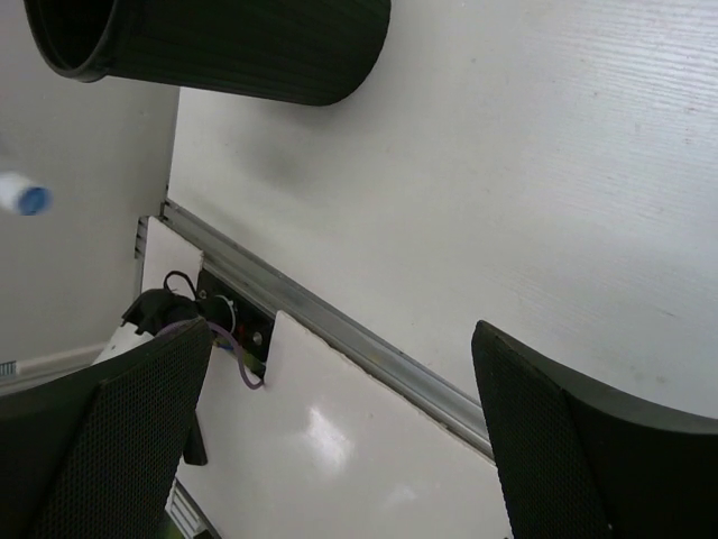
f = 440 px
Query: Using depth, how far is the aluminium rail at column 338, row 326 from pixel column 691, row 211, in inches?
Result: 14.8 in
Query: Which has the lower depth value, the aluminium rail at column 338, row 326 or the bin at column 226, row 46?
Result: The bin is the nearer one.
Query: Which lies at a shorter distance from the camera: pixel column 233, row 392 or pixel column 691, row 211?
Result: Pixel column 691, row 211 is closer.
